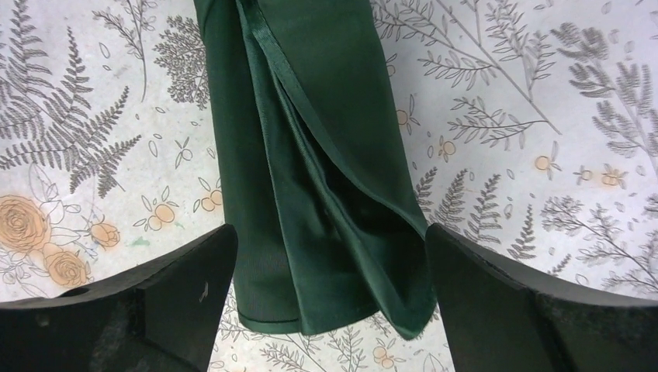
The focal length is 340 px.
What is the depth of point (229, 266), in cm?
13.8
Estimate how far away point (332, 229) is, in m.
0.184
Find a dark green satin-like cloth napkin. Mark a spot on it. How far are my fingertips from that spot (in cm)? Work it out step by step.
Where the fingertips would meet: pixel (330, 231), depth ≈ 14.9 cm
Dark green satin-like cloth napkin: pixel (323, 212), depth ≈ 18.3 cm
Ahead = object depth - fingertip depth = 18.3 - 14.9 = 3.4 cm
Right of the fingertips ≈ -0.4 cm
Down from the fingertips ≈ -0.6 cm
Total distance = √(ahead² + right² + down²) = √(3.4² + (-0.4)² + (-0.6)²) = 3.5 cm
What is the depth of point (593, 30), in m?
0.178
